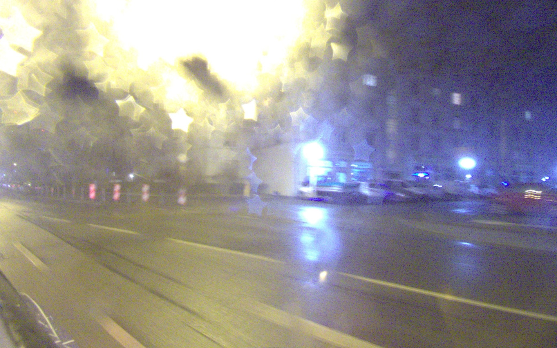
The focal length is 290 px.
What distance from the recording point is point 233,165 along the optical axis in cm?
3214

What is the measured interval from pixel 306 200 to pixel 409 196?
25.9 feet

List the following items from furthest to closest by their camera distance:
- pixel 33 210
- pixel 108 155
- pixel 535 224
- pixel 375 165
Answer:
pixel 108 155 → pixel 375 165 → pixel 33 210 → pixel 535 224

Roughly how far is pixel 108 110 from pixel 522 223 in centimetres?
6145

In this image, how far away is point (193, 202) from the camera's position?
1660cm

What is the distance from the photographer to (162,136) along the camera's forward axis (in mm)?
38107

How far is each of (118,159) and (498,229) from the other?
52161 millimetres

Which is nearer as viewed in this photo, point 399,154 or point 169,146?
point 399,154

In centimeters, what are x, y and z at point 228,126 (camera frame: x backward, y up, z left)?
(-3181, 498, 506)

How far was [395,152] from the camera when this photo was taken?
31137mm

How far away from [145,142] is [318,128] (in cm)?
2731

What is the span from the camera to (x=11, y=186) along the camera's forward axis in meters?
40.3

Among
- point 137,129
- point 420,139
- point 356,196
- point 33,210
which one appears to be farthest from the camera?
point 137,129

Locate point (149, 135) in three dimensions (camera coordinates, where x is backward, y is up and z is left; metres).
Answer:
(-40.89, 5.09, 17.66)

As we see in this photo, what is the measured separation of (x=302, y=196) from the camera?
2241 centimetres

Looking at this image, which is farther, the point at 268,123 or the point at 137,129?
the point at 137,129

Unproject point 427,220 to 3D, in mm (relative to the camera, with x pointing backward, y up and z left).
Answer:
(-10429, -1654, -5538)

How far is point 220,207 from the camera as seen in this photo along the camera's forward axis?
1461 centimetres

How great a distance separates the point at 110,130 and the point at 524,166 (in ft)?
221

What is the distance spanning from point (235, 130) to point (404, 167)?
18823mm

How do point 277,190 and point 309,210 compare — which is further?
point 277,190

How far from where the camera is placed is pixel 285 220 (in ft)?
85.3

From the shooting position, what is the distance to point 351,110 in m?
28.0
